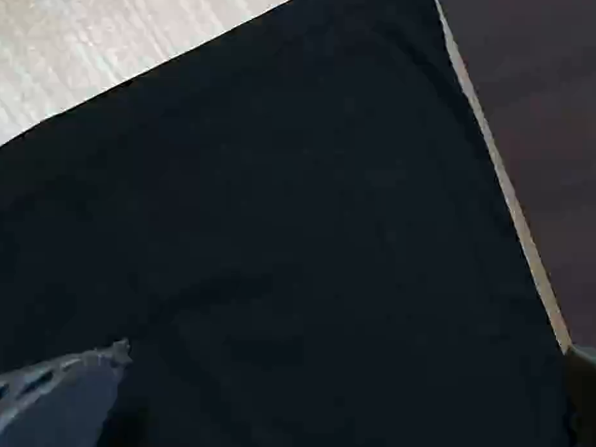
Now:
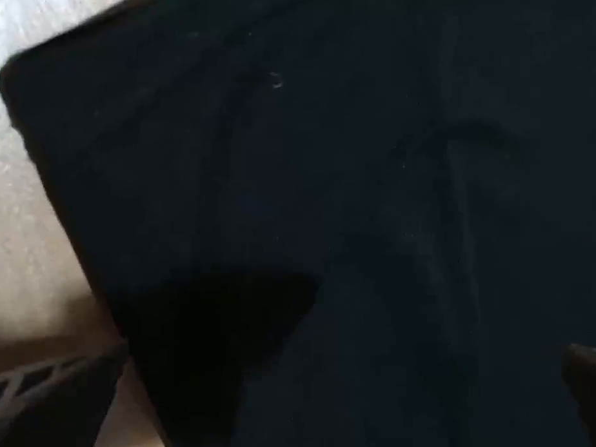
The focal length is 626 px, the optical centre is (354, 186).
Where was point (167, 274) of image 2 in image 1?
out of view
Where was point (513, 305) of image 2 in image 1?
[324, 427]
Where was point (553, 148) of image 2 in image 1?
[314, 266]
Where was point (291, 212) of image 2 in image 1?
out of view
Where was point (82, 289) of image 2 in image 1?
out of view
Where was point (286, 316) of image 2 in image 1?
out of view
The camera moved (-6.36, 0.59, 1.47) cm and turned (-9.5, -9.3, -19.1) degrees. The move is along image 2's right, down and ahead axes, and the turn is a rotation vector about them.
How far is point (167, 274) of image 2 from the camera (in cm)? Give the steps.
Same point in image 1: out of view, so can't triangulate
Depth by eye ≈ 13.5 cm
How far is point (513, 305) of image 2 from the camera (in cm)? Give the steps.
Same point in image 1: (324, 427)
Lens distortion: small
With the camera's turn undone = (324, 427) rotated by (9.5, 9.3, 19.1) degrees = (366, 310)
Shift in x = 366 - 513 = -147 px
Pixels from centre = 366 - 354 = 12 px
Depth = (focal length × move right - pixels from centre × move ahead) / shift = (626 × (-6.36) - 12 × 1.47) / (-147) = (-3981.36 - 17.64) / (-147) = -3999 / (-147) = 27.2 cm
